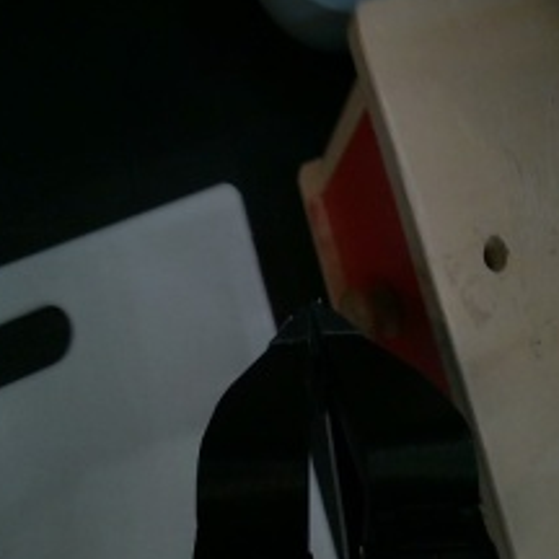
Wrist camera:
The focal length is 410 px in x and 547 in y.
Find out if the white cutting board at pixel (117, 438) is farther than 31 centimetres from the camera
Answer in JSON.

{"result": false}

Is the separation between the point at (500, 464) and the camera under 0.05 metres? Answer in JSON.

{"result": false}

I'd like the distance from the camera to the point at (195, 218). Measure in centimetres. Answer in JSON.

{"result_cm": 22.7}

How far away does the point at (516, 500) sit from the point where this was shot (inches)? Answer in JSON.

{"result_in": 4.6}

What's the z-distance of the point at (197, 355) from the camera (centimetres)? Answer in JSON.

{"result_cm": 21.2}

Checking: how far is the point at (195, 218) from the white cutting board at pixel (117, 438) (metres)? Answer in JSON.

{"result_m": 0.094}

